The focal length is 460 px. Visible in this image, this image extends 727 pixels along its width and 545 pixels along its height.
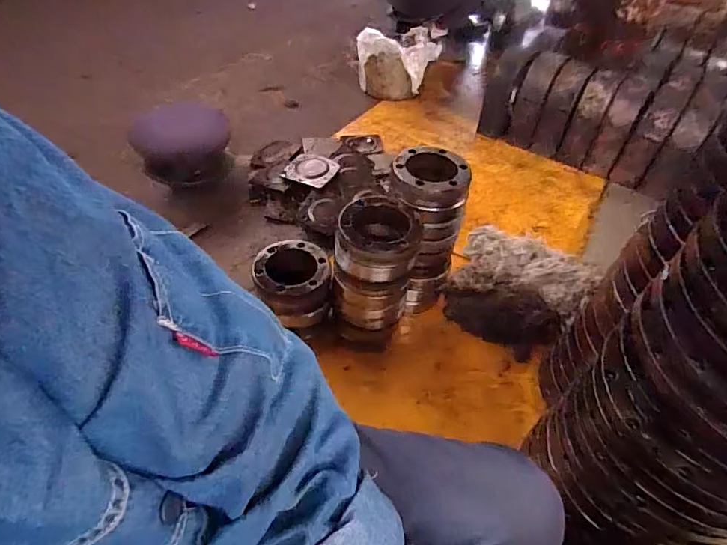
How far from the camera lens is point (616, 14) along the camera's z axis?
4.035 ft

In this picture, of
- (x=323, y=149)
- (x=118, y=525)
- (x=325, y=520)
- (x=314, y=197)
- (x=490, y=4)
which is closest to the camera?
(x=118, y=525)

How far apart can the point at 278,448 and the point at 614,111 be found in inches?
55.50

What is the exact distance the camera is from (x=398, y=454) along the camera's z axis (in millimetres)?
436

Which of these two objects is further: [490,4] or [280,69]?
[490,4]

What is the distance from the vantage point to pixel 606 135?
133.3cm

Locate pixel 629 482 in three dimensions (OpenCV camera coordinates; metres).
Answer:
(0.302, 0.238, 0.514)

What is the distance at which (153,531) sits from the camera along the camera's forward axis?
224 mm

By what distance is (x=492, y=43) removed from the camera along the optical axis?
82.67 inches

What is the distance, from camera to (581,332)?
2.567ft

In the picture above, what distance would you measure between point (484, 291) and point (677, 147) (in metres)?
0.70

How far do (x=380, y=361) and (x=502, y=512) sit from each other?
60.9 centimetres

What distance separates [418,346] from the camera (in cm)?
103.4

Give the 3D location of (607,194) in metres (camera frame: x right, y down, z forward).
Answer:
(0.723, -0.232, 1.341)

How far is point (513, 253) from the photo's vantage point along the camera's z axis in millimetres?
1112

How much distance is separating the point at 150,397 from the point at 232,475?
0.216 ft

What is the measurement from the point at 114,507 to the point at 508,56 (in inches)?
59.99

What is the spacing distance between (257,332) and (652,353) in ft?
1.34

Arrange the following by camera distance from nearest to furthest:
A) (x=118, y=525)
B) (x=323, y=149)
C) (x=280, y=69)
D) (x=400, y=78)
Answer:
(x=118, y=525), (x=323, y=149), (x=400, y=78), (x=280, y=69)

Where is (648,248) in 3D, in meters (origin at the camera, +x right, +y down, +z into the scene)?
(0.414, -0.034, 0.658)

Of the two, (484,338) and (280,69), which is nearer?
(484,338)

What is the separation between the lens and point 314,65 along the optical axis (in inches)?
71.67
